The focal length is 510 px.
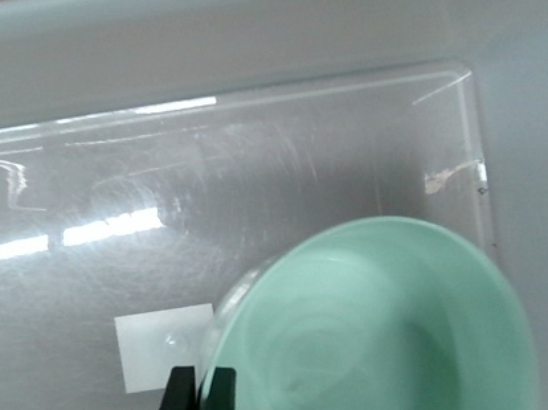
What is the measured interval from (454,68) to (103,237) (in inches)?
6.95

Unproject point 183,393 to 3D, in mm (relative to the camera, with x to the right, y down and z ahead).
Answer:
(-25, 53, 140)

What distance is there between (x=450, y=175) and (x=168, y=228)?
0.13 m

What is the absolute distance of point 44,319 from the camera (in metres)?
0.23

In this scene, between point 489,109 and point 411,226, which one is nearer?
point 411,226

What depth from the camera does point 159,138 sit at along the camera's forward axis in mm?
230

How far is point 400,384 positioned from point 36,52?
0.18 meters

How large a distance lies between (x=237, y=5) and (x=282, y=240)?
0.11 metres

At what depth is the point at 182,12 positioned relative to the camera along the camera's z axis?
0.480ft

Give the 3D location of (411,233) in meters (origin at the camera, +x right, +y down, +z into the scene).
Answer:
(0.048, 0.010, 0.184)

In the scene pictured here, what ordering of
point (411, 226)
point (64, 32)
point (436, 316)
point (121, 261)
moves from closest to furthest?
point (64, 32) < point (411, 226) < point (436, 316) < point (121, 261)

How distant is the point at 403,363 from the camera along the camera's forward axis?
0.696 ft

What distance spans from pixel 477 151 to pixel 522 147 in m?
0.02

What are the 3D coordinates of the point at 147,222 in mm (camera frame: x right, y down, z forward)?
(-58, 8, 230)

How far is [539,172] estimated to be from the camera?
0.22m

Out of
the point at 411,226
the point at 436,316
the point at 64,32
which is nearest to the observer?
the point at 64,32

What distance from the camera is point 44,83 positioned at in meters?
0.18

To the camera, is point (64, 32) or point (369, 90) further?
point (369, 90)

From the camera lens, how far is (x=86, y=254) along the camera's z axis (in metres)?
0.23

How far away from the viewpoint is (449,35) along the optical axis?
0.21m

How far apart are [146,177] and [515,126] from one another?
162 mm

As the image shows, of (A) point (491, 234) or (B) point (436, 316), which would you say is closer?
(B) point (436, 316)

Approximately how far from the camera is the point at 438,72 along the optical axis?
239mm
